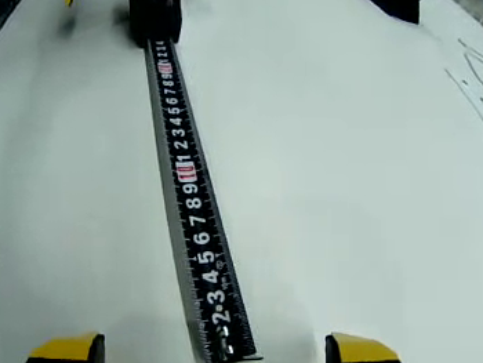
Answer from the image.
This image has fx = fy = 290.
Query: check: width of the tape measure < 5 cm? (yes/no)
Result: yes
